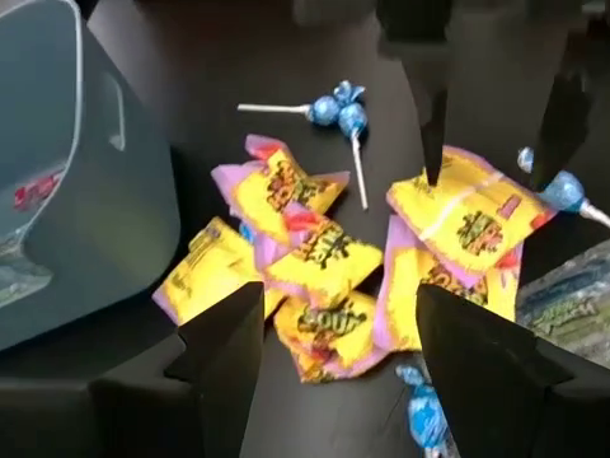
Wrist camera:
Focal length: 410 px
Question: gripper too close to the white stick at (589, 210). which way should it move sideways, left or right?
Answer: Left

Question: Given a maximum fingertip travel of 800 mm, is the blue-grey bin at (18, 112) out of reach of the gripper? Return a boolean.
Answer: False

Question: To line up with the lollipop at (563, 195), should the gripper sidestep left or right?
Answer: Right

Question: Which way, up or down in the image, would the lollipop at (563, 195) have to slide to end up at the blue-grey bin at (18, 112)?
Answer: Up

